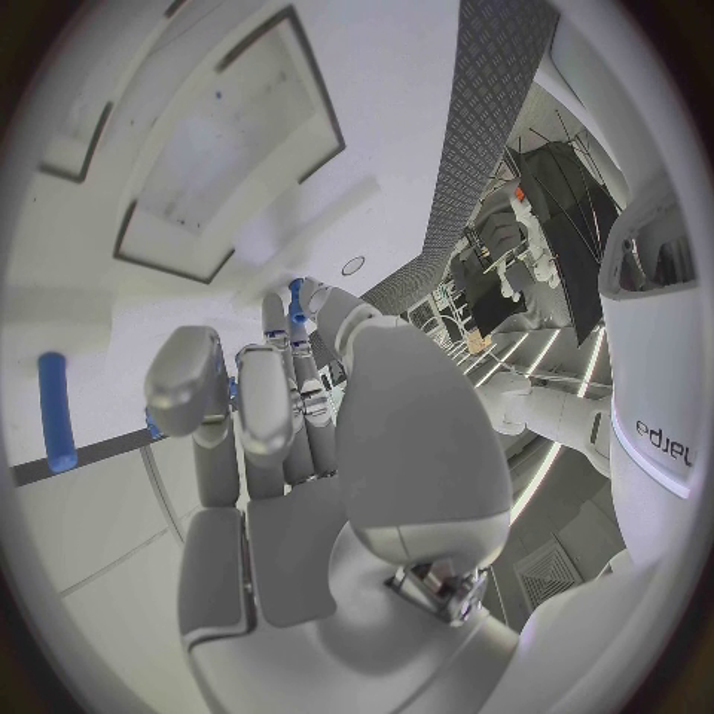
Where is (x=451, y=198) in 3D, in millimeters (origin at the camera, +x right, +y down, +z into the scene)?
(97, -122, 154)

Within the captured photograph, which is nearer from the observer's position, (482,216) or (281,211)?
(281,211)

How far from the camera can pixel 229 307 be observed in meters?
0.115

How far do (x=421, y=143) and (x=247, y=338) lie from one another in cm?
17.8

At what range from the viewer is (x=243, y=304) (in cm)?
12.2

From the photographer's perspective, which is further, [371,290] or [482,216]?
[482,216]

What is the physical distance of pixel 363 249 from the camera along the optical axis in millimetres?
156

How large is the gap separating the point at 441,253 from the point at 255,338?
30.5 cm

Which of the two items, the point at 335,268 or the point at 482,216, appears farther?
the point at 482,216

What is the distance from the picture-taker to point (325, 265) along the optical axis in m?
0.142

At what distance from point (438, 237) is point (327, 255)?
0.176m

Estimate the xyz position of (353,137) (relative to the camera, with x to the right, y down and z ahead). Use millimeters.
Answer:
(1, -75, 65)

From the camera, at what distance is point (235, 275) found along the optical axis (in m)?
0.095

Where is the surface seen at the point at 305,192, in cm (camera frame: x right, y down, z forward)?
(-2.0, -5.8, 7.5)

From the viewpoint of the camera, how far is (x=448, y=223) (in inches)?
8.15

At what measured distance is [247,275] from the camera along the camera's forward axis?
10.1 centimetres

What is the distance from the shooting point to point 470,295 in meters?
2.272

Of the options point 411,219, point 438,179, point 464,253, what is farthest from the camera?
point 464,253

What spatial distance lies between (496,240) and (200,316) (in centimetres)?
186.9

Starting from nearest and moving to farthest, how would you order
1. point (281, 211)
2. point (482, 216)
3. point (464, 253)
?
point (281, 211), point (482, 216), point (464, 253)

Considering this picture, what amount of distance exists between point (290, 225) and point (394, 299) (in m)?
0.347

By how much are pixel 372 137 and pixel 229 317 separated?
125mm

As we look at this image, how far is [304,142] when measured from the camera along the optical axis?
0.162 feet
